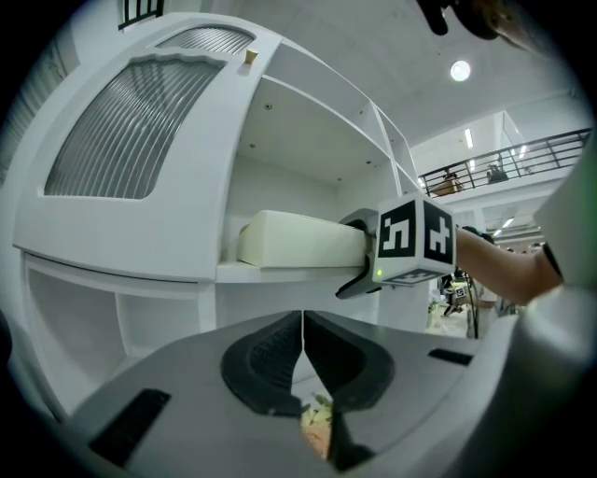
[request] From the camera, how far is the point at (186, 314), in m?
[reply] Its depth is about 0.098 metres.
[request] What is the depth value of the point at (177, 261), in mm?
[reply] Roughly 86 millimetres from the viewpoint.
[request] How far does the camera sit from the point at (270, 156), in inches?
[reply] It's about 14.7 inches away.
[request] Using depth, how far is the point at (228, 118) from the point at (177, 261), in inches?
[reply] They're about 6.0 inches apart.
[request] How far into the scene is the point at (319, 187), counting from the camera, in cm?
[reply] Around 50.0 centimetres.
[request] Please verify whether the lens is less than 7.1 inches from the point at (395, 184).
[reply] Nope
